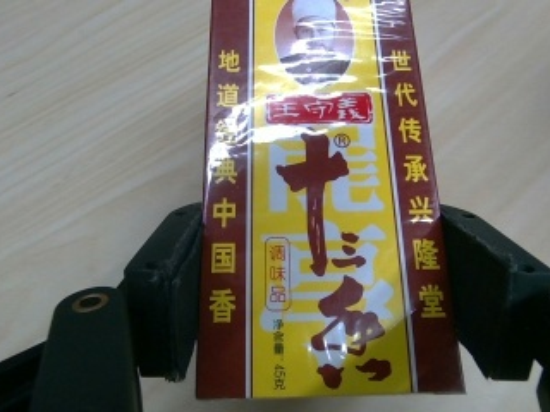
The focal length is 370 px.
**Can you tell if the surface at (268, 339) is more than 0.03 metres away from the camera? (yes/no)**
yes

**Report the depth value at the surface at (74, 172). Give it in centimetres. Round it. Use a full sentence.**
The distance from the camera to the surface at (74, 172) is 17 centimetres.

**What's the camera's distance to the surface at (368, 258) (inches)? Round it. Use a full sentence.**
The surface at (368, 258) sits 3 inches from the camera.

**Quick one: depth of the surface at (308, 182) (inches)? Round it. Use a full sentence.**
Relative to the camera, the surface at (308, 182) sits at a depth of 3 inches.

